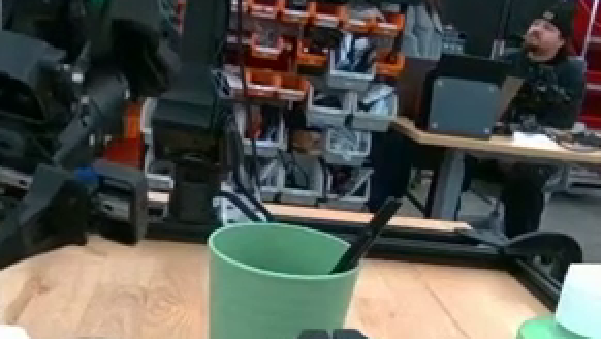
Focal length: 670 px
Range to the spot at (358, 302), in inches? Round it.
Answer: about 24 in
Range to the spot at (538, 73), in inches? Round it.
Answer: about 102 in
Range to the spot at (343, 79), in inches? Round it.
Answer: about 87 in
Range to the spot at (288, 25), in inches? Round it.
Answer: about 86 in
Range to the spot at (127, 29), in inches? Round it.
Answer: about 20 in
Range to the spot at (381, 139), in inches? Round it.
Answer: about 92 in
